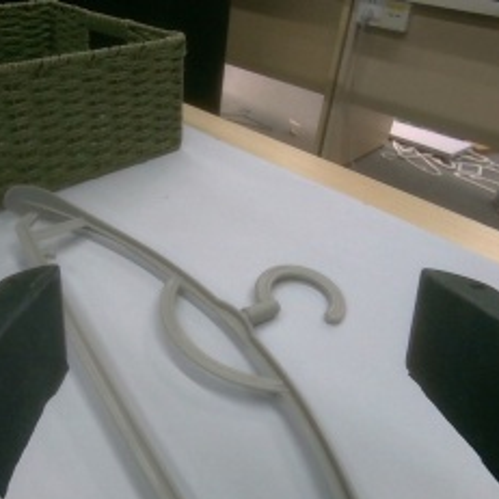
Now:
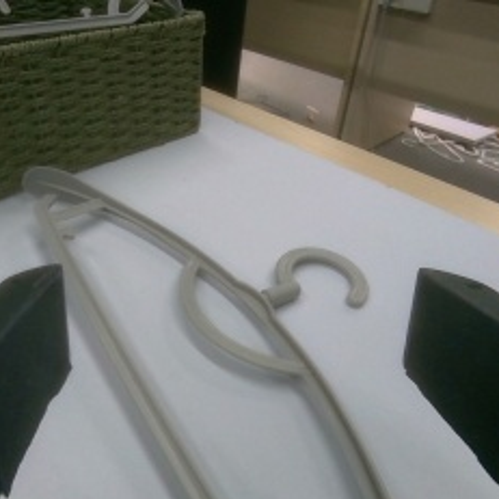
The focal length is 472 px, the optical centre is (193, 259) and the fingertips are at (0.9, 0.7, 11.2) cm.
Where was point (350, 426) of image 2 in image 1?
[327, 443]
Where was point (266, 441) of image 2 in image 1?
[245, 459]
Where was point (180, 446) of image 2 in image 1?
[160, 465]
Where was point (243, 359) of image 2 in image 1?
[222, 377]
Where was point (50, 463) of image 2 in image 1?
[32, 483]
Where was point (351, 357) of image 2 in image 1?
[328, 374]
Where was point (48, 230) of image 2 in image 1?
[30, 248]
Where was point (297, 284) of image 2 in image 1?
[276, 301]
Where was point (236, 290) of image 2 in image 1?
[216, 308]
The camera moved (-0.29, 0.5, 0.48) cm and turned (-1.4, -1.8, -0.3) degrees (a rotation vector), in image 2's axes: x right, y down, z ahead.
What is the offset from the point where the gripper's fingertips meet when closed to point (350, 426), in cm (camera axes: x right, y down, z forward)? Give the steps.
Match in image 1: (327, 443)
Lens distortion: small
Without the rotation = (327, 443) rotated by (1.4, 1.8, 0.3) degrees = (341, 432)
Parallax in x = 341 - 350 = -9 px, too small to triangulate
Depth by eye ≈ 23.1 cm
Right of the camera ≈ 7.8 cm
Down from the camera ≈ 8.3 cm
From the fingertips = (right, down, depth) - fingertips = (7.8, 8.3, 23.1) - (0.9, 0.7, 11.2) = (6.9, 7.6, 11.9) cm
Would closing now pinch that exact spot? no
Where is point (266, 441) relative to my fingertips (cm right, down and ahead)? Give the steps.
Match in image 1: (245, 459)
Lens distortion: small
Without the rotation = (245, 459) rotated by (1.4, 1.8, 0.3) degrees = (258, 447)
Parallax in x = 258 - 266 = -8 px, too small to triangulate
Depth by eye ≈ 23.4 cm
Right of the camera = (x - centre x) × depth / focal length = (266 - 193) × 23.4 / 472 = 3.6 cm
Down from the camera = (y - centre y) × depth / focal length = (441 - 259) × 23.4 / 472 = 9.0 cm
From the fingertips = (right, down, depth) - fingertips = (3.6, 9.0, 23.4) - (0.9, 0.7, 11.2) = (2.7, 8.3, 12.2) cm
Would closing now pinch that exact spot? no
